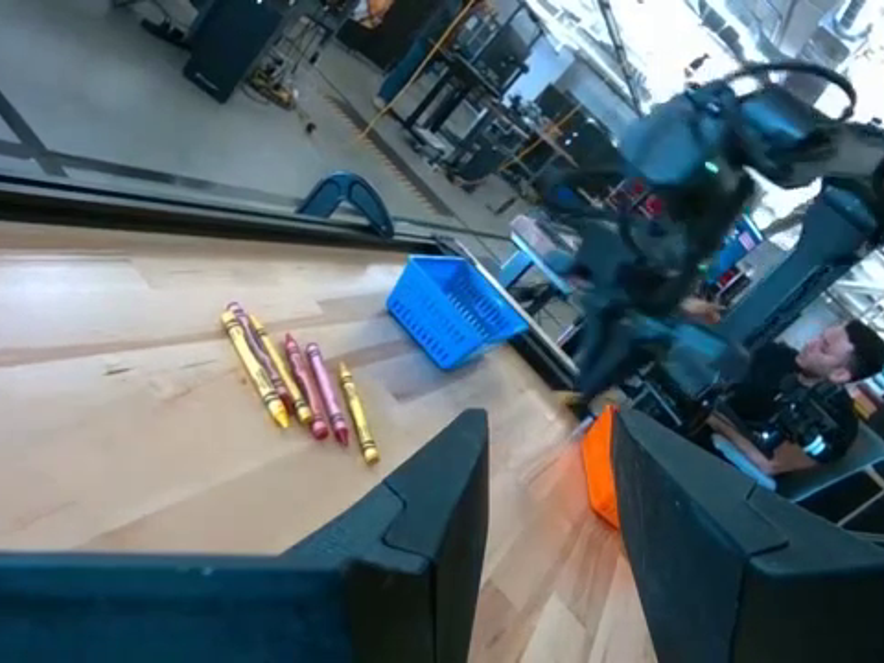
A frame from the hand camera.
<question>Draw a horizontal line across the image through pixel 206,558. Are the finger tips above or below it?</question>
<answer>above</answer>
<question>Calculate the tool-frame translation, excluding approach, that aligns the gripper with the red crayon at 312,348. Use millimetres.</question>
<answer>left by 146; down by 96</answer>
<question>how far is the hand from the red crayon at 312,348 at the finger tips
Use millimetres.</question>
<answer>344</answer>
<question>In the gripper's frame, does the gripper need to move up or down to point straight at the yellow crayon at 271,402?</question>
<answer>down</answer>
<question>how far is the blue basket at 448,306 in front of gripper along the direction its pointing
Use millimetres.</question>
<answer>427</answer>
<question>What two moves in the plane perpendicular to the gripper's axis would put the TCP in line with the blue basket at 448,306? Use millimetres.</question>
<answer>left by 62; down by 105</answer>
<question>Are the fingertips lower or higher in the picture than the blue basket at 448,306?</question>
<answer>lower</answer>
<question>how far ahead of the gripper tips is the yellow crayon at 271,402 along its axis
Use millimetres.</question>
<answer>221</answer>
